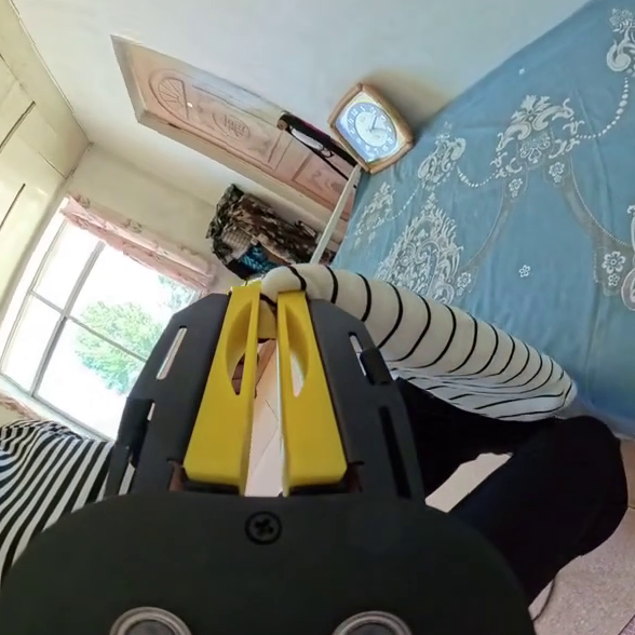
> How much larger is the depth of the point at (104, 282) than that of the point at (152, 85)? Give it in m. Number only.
1.66
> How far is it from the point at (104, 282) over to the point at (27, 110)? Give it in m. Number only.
2.44
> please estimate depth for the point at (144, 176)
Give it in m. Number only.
3.28
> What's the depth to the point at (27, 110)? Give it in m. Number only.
1.63
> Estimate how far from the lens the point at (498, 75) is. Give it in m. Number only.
0.81
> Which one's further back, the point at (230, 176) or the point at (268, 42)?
point at (230, 176)
